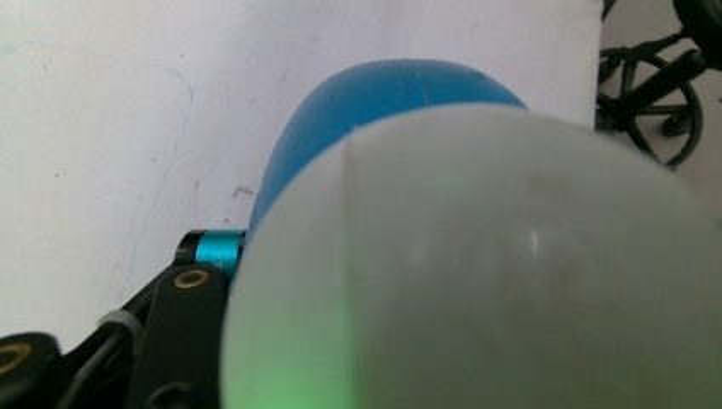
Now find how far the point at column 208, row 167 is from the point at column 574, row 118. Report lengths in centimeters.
27.3
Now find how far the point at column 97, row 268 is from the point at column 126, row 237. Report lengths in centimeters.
2.7
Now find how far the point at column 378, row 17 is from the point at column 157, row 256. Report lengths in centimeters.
24.7
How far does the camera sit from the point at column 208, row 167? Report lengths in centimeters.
27.0
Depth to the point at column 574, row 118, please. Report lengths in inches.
10.8
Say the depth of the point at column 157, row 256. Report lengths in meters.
0.255
